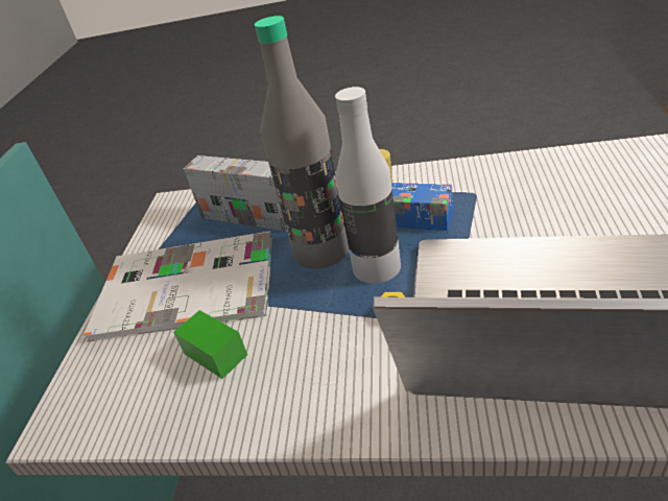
1. Going by depth from the camera, is the bottle at pixel column 365, row 193 the nearer one relative to the laptop at pixel column 574, row 332? True or false?
False.
2. Work out which of the spot at pixel column 473, row 438 and the spot at pixel column 311, row 172 is closer to the camera.
spot at pixel column 473, row 438
3. From the camera, how far is the book at pixel column 184, row 286, in mm? A rough figure will do. Digits only.
711
